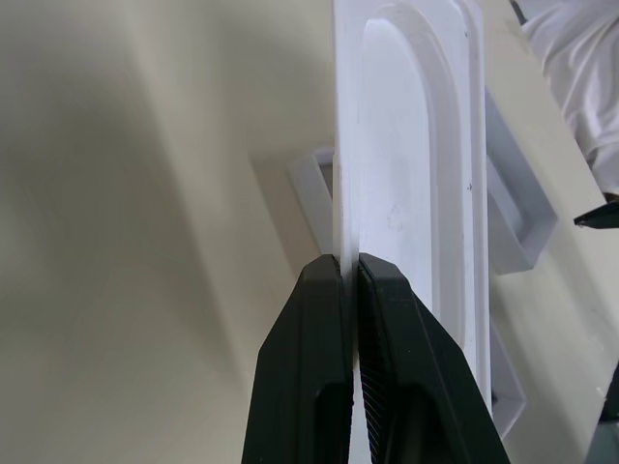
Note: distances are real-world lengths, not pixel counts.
Prompt: The point at column 131, row 152 and the point at column 146, row 184: distance?
Response: Around 1.5 centimetres, point to point.

Prompt: The point at column 146, row 184 is how far from the camera?
Response: About 15.5 centimetres.

Prompt: Work out how far the point at column 379, row 63 is from the camera's viewpoint.
Response: The depth is 13.5 centimetres.

Prompt: How far from the camera would you say the point at column 201, row 62 is?
Response: The point at column 201, row 62 sits about 19.2 centimetres away.

Prompt: Between the point at column 201, row 62 and the point at column 379, row 63, how far is it?
Response: About 10.1 centimetres.

Prompt: Taking 30 centimetres as the threshold, is the point at column 459, row 291 beyond it from the camera? (yes/no)
Response: No.

Prompt: What's the distance from my viewpoint to the point at column 131, row 152?
Response: That's 15.5 centimetres.

Prompt: What's the distance to the point at column 307, row 182 from the camera position?
Response: 20.5 centimetres or so.

